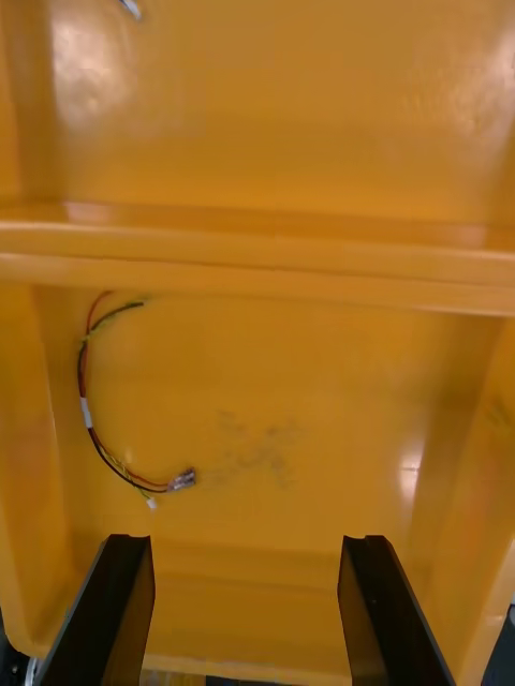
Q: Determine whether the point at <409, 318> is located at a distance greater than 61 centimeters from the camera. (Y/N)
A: N
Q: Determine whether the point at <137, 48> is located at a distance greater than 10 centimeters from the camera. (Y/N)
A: Y
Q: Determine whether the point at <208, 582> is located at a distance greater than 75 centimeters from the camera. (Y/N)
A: N
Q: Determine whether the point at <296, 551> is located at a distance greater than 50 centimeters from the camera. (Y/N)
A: N
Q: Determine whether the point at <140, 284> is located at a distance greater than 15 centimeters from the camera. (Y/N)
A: Y
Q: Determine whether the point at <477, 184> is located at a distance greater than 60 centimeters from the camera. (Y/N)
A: N
